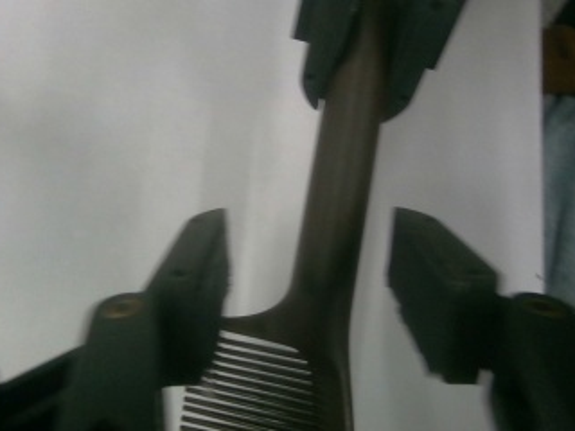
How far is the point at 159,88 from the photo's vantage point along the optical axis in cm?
19.3

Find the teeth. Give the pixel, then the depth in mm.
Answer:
(250, 378), 85 mm

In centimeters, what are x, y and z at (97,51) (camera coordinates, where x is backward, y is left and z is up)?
(-19.5, 9.7, 8.4)

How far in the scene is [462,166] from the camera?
19.6 cm

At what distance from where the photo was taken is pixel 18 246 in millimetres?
171

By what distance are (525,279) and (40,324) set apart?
220 millimetres

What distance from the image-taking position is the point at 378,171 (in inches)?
7.56

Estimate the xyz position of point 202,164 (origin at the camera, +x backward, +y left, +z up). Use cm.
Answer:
(-18.6, 4.1, 2.5)

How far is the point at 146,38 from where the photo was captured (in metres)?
0.199

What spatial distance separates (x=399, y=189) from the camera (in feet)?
0.626

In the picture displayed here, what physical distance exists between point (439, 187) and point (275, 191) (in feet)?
0.261

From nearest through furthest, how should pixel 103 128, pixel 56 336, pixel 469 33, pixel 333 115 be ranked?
pixel 333 115 → pixel 56 336 → pixel 103 128 → pixel 469 33

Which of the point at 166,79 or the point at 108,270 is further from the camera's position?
the point at 166,79

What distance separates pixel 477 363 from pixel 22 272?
7.12 inches

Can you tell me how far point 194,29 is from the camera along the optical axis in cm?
20.2

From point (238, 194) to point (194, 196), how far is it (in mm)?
20

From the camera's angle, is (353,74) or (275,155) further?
(275,155)

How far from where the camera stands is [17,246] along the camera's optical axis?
0.561 ft
